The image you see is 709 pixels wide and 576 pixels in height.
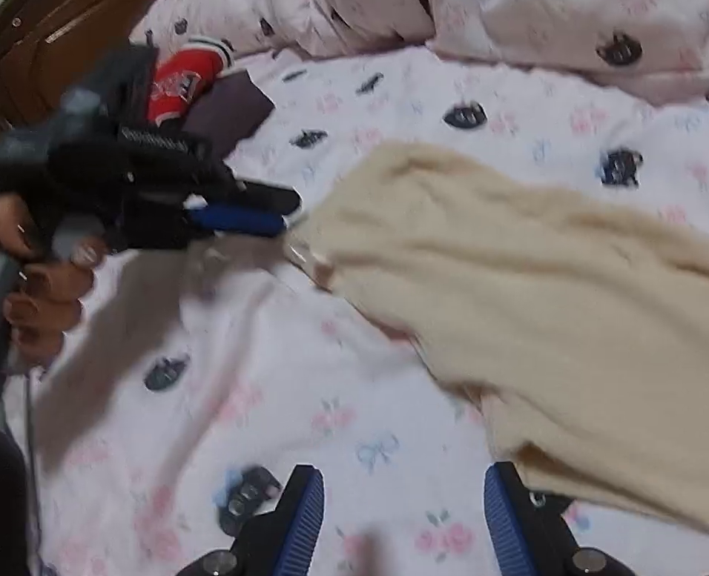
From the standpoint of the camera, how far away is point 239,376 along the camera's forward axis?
0.22 m

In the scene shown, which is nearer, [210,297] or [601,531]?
[601,531]

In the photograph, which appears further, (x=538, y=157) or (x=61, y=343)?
(x=538, y=157)

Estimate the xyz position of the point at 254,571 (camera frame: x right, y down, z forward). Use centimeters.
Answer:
(-2.0, 5.2, 7.2)

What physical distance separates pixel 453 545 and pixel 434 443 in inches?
1.62

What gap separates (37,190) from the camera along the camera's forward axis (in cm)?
18.6

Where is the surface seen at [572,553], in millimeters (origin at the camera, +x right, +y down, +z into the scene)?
(41, 49, 68)

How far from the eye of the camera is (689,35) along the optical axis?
20.3cm

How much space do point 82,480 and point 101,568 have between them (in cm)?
5.8

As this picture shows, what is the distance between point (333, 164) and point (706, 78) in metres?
0.28

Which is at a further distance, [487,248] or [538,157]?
[538,157]

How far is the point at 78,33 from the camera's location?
3.228ft

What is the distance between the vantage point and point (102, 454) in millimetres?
211

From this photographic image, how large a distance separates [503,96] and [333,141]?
13.9cm

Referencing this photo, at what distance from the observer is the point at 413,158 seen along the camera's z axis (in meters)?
0.27

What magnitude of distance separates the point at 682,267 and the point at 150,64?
1.054 ft

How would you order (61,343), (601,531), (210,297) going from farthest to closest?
(210,297), (61,343), (601,531)

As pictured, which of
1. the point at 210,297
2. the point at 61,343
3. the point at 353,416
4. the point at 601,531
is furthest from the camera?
the point at 210,297

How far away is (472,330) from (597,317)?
0.180 ft

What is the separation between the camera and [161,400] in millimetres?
226

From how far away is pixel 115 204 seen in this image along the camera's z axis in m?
0.22

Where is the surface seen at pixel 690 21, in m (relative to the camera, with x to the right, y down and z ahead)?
(0.204, -0.186, 0.198)

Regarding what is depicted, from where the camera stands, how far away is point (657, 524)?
11.9 centimetres
